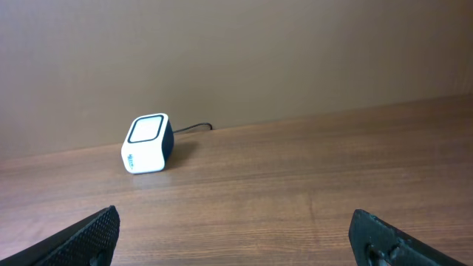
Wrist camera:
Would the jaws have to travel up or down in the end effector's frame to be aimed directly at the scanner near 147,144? Down.
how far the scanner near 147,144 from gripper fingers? About 17.0 in.
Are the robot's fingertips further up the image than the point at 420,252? Yes.
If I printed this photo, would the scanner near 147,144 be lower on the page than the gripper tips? No.
